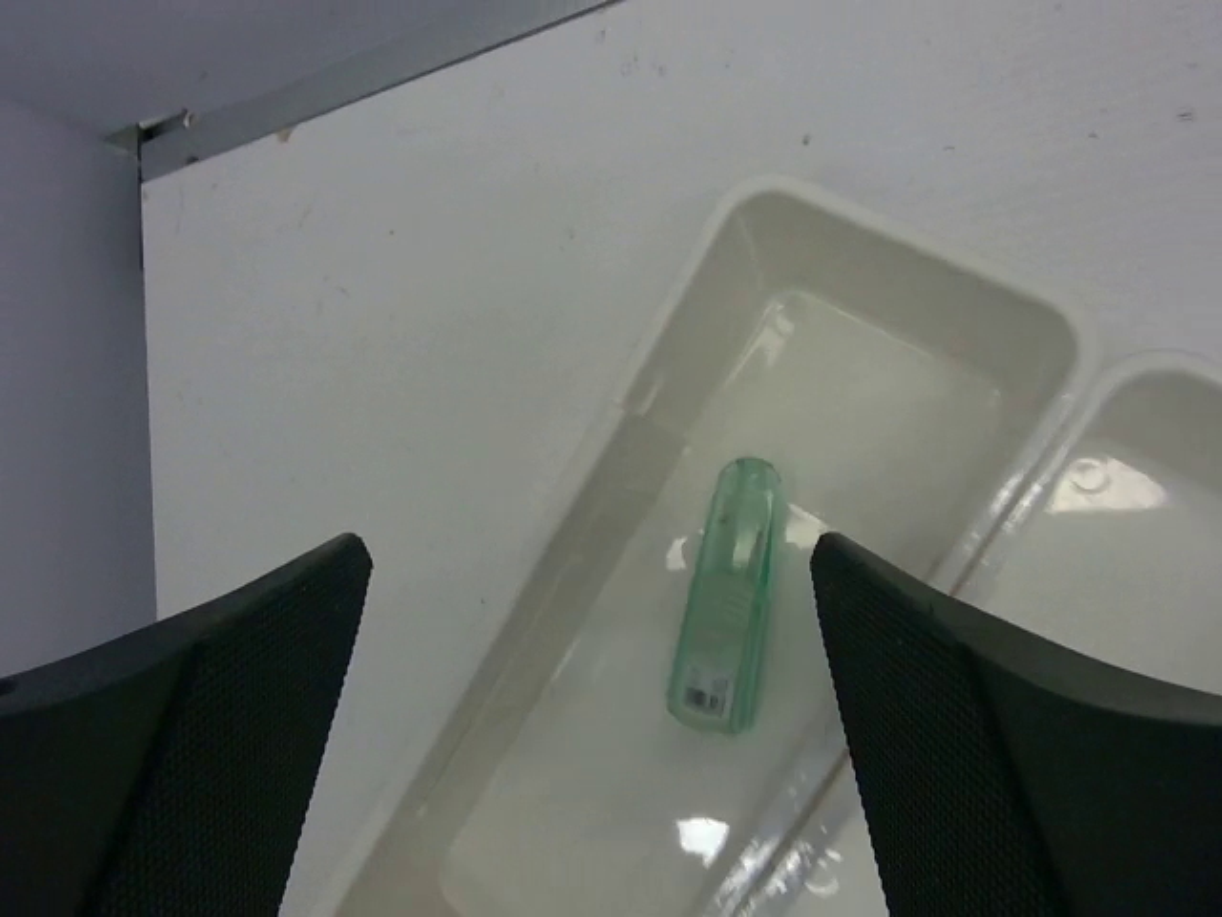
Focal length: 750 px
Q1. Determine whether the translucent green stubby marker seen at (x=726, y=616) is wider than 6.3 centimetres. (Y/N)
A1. N.

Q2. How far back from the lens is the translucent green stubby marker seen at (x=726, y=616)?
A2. ~22.9 centimetres.

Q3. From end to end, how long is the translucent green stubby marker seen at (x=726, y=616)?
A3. ~8.5 centimetres.

